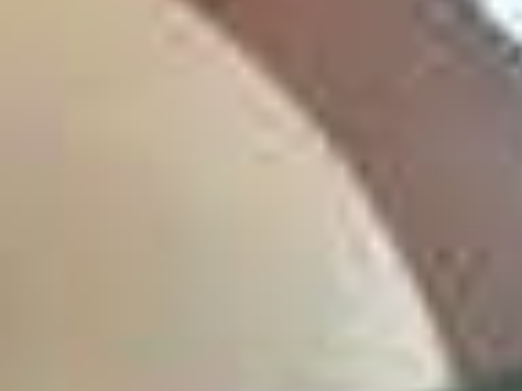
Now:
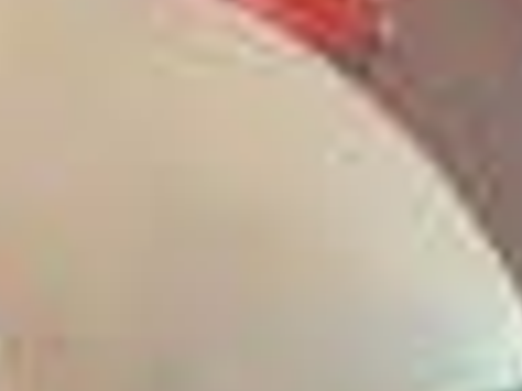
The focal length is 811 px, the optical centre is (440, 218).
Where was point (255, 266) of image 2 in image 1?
[76, 183]
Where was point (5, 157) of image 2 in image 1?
out of view
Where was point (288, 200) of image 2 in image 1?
[110, 116]
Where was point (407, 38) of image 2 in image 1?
out of view
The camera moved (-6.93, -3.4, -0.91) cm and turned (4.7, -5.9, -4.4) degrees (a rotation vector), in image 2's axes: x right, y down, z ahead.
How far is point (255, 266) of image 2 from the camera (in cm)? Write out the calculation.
Same point in image 1: (76, 183)
Lens distortion: too large to triangulate
Estimated depth ≈ 62.2 cm
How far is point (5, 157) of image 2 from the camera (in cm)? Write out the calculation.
Same point in image 1: out of view, so can't triangulate
Estimated depth ≈ 49.8 cm
